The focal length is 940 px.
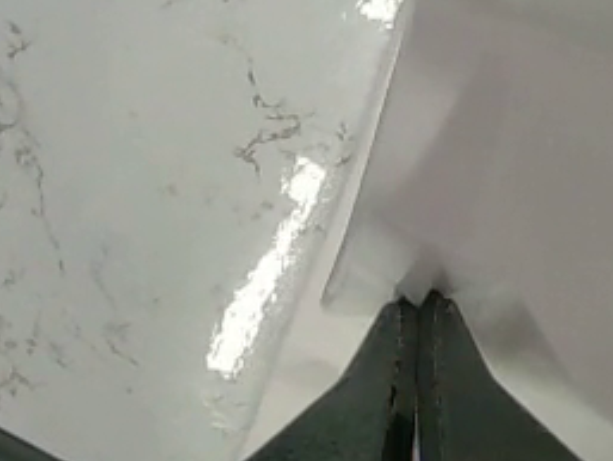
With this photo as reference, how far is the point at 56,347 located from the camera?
1.143 feet

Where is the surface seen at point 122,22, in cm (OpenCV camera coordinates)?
(-4.7, -5.4, 24.7)

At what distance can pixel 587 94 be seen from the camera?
0.20m

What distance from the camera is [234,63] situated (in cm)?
24.2

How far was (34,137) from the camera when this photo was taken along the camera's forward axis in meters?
0.29

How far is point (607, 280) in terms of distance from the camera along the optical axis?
22.5 cm

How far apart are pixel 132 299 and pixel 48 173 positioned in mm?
50

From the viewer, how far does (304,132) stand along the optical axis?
0.25m

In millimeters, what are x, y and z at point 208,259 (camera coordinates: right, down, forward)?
(-29, 9, 290)

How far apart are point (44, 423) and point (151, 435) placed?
49 mm

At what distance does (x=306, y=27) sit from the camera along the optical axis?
227 millimetres

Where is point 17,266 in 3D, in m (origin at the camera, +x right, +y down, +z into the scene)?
(-0.095, 0.012, 0.327)

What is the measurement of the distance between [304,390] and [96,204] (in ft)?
0.29

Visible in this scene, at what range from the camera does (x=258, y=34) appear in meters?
0.23

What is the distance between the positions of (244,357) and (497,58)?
14.7cm

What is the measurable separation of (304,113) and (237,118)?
2.0cm

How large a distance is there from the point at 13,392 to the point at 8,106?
0.14 m

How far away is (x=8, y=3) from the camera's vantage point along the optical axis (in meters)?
0.26
